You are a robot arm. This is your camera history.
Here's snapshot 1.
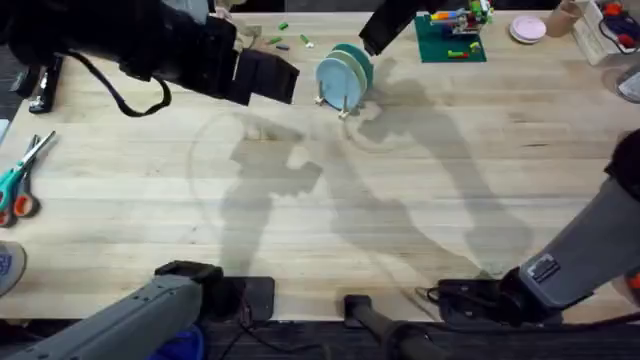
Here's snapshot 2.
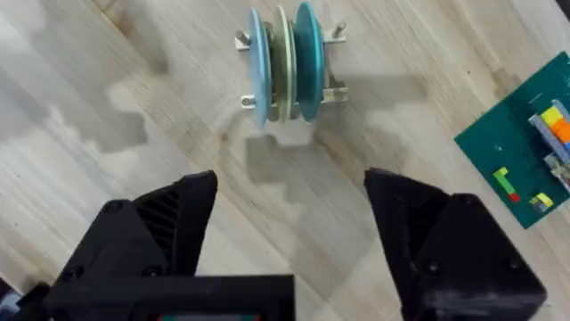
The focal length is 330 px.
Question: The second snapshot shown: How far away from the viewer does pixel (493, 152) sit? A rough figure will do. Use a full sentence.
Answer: From the lens, pixel (493, 152) is about 41 cm away.

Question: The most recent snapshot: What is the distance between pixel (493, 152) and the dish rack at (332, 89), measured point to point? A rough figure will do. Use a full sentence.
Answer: The straight-line distance between pixel (493, 152) and the dish rack at (332, 89) is 22 cm.

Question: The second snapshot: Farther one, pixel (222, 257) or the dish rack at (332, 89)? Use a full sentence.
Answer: Ranking pixel (222, 257) and the dish rack at (332, 89) by depth, the farther comes out as pixel (222, 257).

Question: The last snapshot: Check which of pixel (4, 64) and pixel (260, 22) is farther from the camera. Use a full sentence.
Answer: Given pixel (4, 64) and pixel (260, 22), the farther one from the lens is pixel (4, 64).

